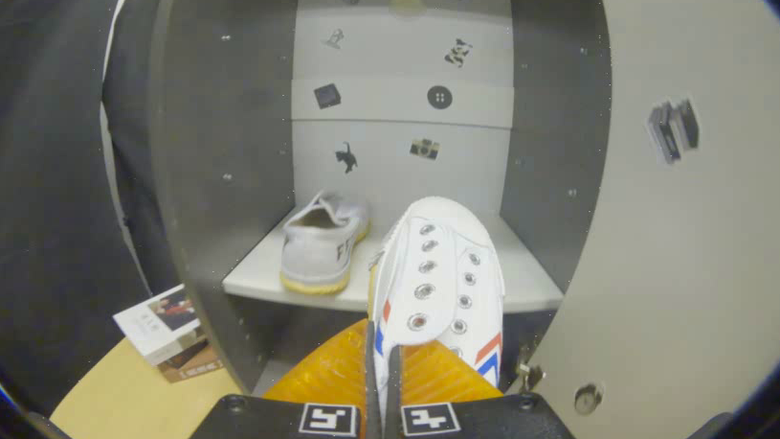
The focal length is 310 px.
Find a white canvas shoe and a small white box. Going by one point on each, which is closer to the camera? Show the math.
White canvas shoe: at (324, 229), depth ≈ 29.4 cm
Small white box: at (159, 325), depth ≈ 42.5 cm
Comparison: 29.4 < 42.5
Closer: white canvas shoe
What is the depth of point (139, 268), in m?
0.760
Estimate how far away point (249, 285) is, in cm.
27.9
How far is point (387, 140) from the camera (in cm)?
46.8
